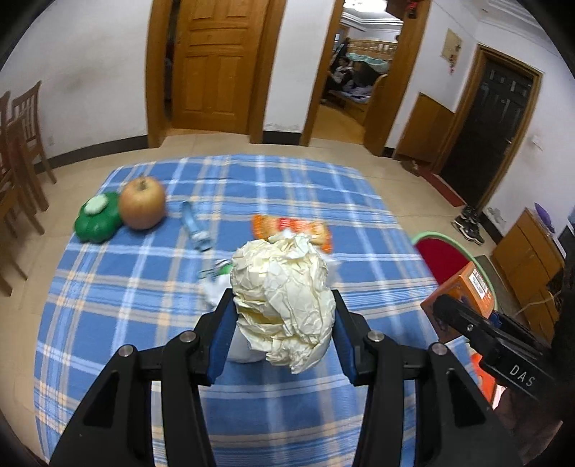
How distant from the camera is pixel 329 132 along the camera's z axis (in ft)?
7.828

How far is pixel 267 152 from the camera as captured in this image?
1690 mm

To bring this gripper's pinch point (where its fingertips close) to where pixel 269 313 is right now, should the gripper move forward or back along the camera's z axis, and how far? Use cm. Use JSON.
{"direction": "back", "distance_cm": 3.6}

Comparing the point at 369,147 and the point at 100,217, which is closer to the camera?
the point at 100,217

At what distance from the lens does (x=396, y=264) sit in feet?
0.963

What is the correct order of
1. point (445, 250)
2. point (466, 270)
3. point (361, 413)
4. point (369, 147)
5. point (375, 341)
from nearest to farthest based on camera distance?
point (375, 341) → point (466, 270) → point (361, 413) → point (445, 250) → point (369, 147)

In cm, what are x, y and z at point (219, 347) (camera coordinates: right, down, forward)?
(-2.5, 4.2, 7.5)

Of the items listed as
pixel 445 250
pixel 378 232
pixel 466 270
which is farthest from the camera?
pixel 445 250

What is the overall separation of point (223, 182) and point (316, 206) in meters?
0.158

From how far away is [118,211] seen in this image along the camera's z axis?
0.728 ft

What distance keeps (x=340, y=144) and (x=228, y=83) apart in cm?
130.0

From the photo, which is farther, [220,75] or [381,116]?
[381,116]

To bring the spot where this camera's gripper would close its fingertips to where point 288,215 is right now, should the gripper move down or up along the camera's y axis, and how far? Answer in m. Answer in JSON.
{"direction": "up", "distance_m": 0.068}

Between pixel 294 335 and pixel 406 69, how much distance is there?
2.434 m

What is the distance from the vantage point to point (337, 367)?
183 mm

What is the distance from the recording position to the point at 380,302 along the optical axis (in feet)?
0.798

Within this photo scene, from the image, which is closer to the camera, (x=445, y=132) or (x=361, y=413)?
(x=361, y=413)

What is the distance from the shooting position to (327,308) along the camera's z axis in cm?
9.7

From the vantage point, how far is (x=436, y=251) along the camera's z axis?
412 millimetres

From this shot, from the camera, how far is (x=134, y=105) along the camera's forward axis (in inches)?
46.71

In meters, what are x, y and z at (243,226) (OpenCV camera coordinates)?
(-0.055, -0.016, 0.291)

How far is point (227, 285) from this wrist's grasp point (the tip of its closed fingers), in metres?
0.070

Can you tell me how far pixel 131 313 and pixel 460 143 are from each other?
3226mm

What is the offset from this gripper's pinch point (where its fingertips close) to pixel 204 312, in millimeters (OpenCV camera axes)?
(-79, 39, 69)

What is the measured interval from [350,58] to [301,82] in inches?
129.60

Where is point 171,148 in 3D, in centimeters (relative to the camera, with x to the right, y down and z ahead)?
(-92.5, -72.9, 152.9)

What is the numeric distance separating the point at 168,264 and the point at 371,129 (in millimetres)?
2604
